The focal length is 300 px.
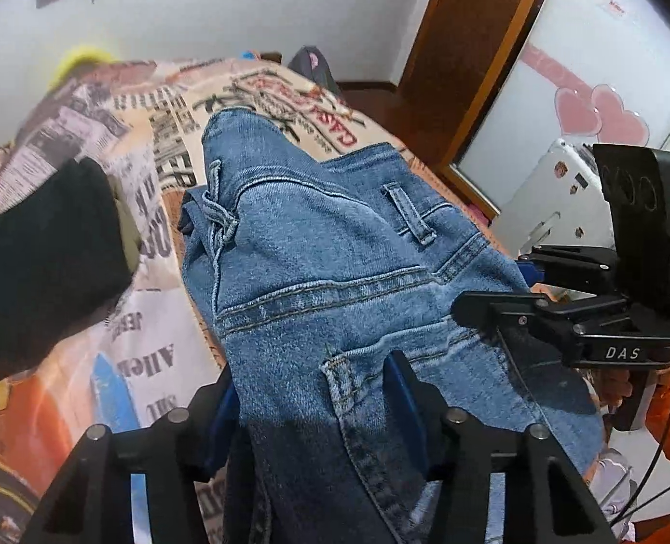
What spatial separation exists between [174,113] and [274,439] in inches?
20.73

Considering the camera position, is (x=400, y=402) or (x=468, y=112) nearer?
(x=400, y=402)

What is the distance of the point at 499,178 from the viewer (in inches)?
47.35

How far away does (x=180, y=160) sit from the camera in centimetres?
28.2

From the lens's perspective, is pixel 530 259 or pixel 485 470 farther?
pixel 530 259

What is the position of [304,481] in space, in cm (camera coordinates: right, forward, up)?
(-1.0, 8.8, -7.6)

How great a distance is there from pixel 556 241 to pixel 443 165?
0.79 m

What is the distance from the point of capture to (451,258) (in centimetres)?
17.4

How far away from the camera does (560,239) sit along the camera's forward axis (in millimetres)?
734

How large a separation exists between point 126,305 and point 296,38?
5.885 ft

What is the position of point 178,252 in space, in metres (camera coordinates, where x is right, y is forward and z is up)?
(-0.134, 0.228, 0.018)

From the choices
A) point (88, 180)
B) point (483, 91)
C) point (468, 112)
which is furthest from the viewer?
point (468, 112)

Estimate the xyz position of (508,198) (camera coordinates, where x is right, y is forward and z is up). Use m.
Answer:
(0.825, 1.205, 0.354)

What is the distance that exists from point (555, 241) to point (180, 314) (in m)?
1.01

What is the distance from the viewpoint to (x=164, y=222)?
0.766 ft

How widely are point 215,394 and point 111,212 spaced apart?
0.821 ft

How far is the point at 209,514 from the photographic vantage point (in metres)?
0.11

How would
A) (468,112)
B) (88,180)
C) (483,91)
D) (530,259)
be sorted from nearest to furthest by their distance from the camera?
(530,259)
(88,180)
(483,91)
(468,112)

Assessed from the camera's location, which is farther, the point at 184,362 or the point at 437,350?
the point at 184,362

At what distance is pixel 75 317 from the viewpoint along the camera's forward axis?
183 mm

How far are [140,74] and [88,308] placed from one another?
552 mm

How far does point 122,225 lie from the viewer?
23.5 cm

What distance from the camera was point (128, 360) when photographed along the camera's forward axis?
156mm
